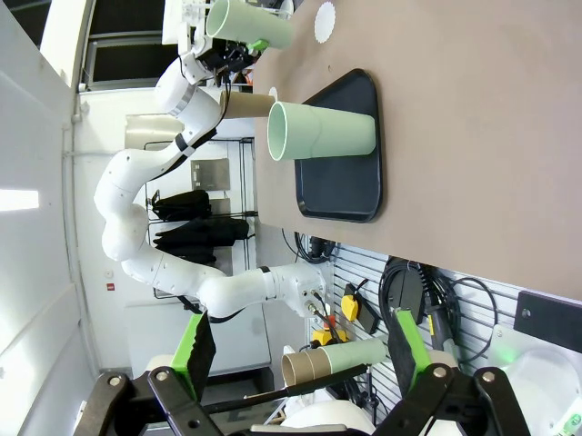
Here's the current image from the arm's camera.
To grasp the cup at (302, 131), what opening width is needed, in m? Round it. Approx. 0.07m
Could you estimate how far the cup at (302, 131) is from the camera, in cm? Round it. Approx. 44cm
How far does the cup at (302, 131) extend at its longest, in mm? Approx. 170mm
